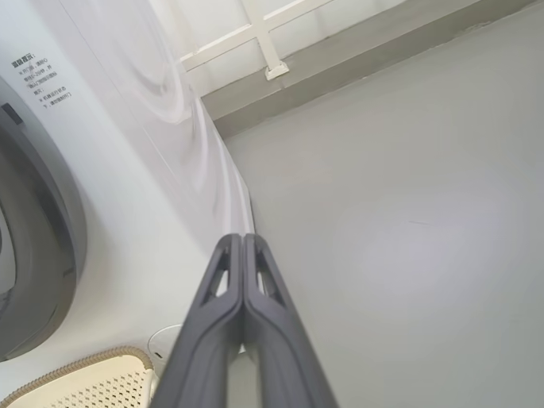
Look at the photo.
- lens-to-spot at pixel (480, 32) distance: 113 centimeters
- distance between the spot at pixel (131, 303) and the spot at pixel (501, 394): 44 centimeters
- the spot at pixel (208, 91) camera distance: 137 centimeters
